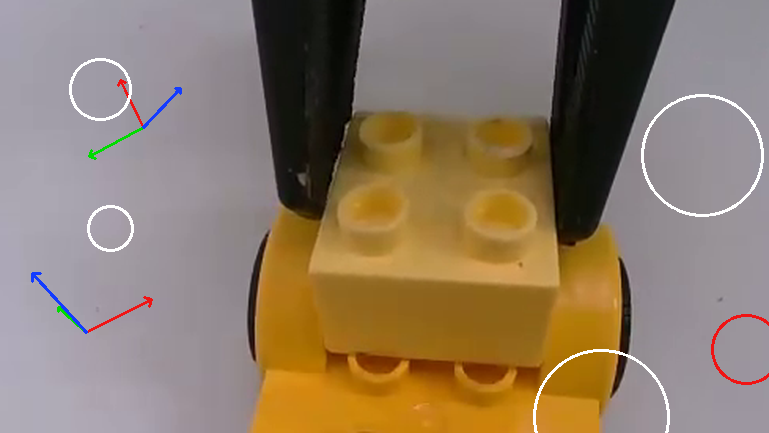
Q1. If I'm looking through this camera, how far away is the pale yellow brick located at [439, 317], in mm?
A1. 86

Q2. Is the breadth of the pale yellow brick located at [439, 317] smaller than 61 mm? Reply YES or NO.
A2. YES.

